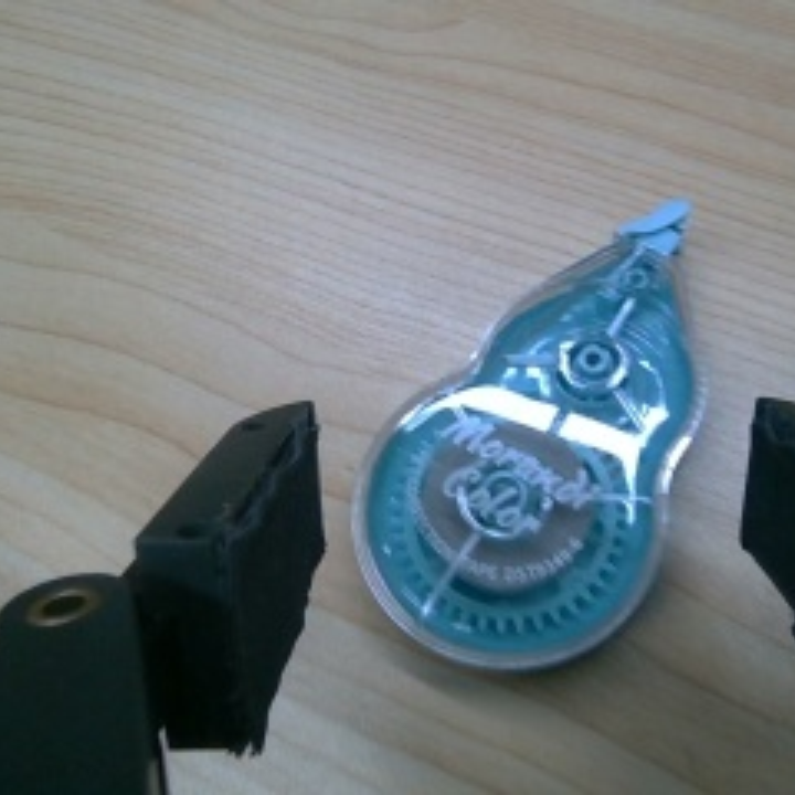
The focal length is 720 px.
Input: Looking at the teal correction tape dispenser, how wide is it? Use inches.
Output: 1.8in.
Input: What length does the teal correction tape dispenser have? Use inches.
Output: 2.8in.
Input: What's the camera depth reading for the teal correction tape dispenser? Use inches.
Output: 4.6in.
